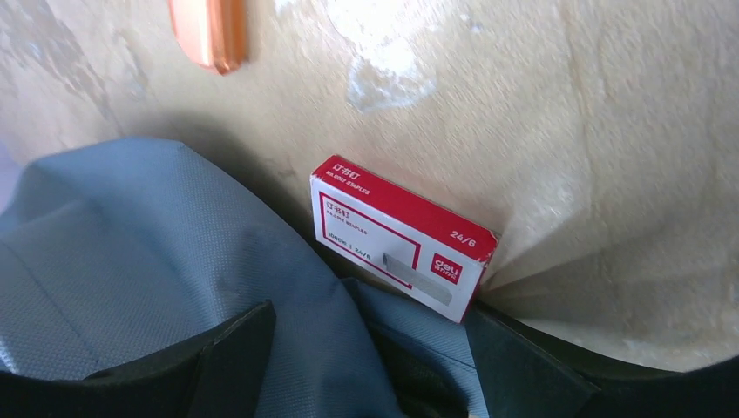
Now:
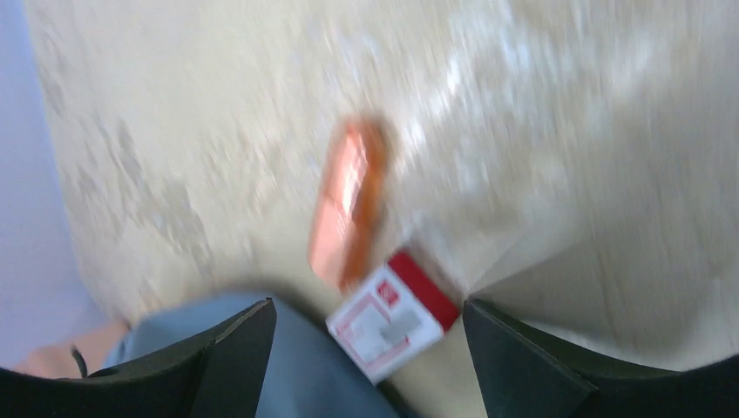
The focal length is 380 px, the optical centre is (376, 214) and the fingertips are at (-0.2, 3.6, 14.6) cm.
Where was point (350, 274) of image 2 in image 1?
[228, 53]
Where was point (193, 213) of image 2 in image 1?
[62, 28]
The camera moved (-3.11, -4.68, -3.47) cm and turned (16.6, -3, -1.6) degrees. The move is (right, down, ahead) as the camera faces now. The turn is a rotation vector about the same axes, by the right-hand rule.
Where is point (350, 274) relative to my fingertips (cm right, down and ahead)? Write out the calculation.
Match in image 1: (228, 53)
Lens distortion: small
With the camera's turn undone = (228, 53) rotated by (-16.6, 3, 1.6) degrees = (263, 170)
Disparity in y = 170 - 274 = -104 px
Pixels from centre = 170 - 214 = -44 px
Depth = (focal length * move down - pixels from centre * move ahead) / disparity = (380 * (-4.68) - (-44) * (-3.47)) / (-104) = (-1778.4 - 152.68) / (-104) = -1931.08 / (-104) = 18.6 cm
Right of the camera = (x - centre x) * depth / focal length = (350 - 376) * 18.6 / 380 = -1.3 cm
Down from the camera = (y - centre y) * depth / focal length = (274 - 214) * 18.6 / 380 = 2.9 cm
From the fingertips = (right, down, depth) - fingertips = (-1.3, 2.9, 18.6) - (-0.2, 3.6, 14.6) = (-1.1, -0.7, 4.0) cm
Between the fingers? no
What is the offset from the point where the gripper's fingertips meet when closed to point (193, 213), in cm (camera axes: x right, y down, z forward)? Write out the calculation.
Match in image 1: (62, 28)
Lens distortion: small
With the camera's turn undone = (62, 28) rotated by (-16.6, 3, 1.6) degrees = (123, 148)
Disparity in x = 123 - 193 = -70 px
Pixels from centre = 123 - 376 = -253 px
Depth = (focal length * move right - pixels from centre * move ahead) / disparity = (380 * (-3.11) - (-253) * (-3.47)) / (-70) = (-1181.8 - 877.91) / (-70) = -2059.71 / (-70) = 29.4 cm
Right of the camera ~ -14.3 cm
Down from the camera ~ 0.0 cm
From the fingertips = (right, down, depth) - fingertips = (-14.3, 0.0, 29.4) - (-0.2, 3.6, 14.6) = (-14.1, -3.6, 14.8) cm
Between the fingers? no
